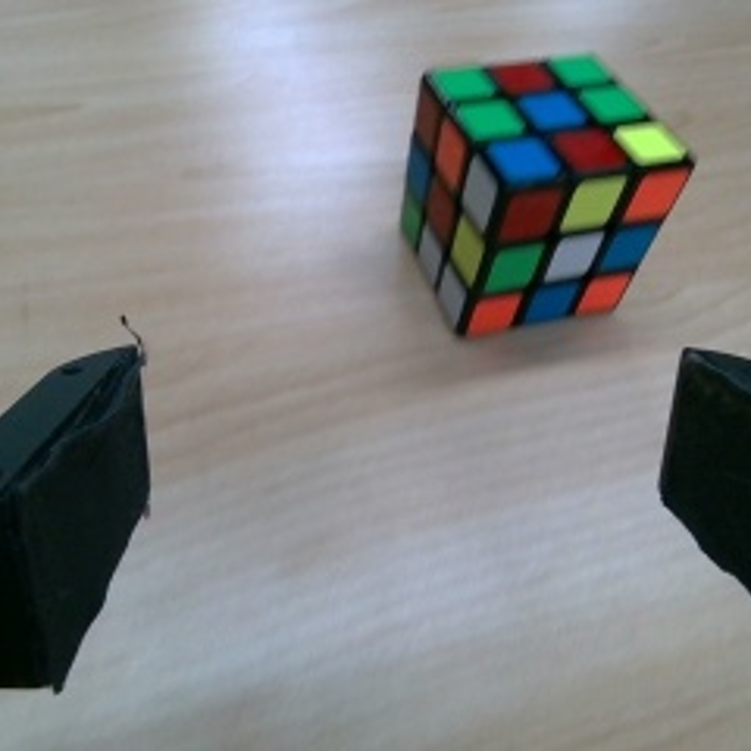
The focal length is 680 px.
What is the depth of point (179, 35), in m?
0.308
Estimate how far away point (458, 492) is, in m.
0.174
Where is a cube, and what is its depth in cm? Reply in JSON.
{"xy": [546, 164], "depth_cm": 16.7}
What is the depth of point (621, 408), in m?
0.194
